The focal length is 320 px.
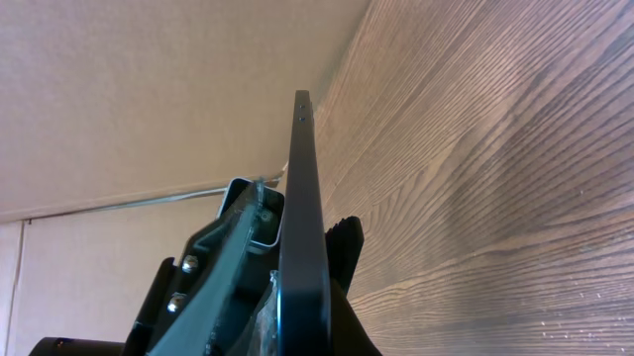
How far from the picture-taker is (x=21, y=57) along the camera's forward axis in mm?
389

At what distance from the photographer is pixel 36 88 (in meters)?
0.436

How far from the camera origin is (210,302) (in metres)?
0.120

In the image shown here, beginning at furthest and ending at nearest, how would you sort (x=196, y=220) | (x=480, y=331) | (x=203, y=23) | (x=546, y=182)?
(x=196, y=220)
(x=203, y=23)
(x=480, y=331)
(x=546, y=182)

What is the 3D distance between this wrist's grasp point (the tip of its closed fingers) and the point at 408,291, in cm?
44.3

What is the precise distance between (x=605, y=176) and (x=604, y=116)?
1.88 inches

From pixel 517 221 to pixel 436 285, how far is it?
0.158 meters

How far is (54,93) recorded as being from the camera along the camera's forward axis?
453 millimetres

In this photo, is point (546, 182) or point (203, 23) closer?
point (546, 182)

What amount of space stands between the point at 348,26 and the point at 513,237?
0.384 metres

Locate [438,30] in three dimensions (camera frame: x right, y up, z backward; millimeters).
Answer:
(146, 173, -376)

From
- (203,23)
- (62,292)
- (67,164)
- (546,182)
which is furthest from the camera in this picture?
(62,292)

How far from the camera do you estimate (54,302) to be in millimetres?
776

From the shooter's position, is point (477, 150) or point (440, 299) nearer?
point (477, 150)

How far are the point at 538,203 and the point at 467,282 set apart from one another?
0.138 m

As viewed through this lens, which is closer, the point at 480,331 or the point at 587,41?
the point at 587,41

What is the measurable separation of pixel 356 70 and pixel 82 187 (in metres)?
0.669

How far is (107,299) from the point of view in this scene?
0.812 m

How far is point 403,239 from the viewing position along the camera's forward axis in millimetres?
485

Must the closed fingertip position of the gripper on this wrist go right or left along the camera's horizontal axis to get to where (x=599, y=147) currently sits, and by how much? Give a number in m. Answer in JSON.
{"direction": "right", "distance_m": 0.229}

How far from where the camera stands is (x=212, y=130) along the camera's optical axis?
2.187 ft

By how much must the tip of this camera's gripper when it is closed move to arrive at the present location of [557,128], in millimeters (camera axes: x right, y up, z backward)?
(213, 78, -185)

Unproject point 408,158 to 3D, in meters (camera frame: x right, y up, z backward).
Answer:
(0.132, 0.025, -0.452)

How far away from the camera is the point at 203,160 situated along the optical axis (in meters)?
0.777

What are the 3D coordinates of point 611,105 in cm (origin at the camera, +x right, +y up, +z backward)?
(22.8, 5.5, -24.5)

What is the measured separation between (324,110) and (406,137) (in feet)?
0.784

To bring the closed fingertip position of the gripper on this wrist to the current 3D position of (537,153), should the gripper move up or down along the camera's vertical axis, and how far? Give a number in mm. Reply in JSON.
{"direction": "up", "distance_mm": 56}
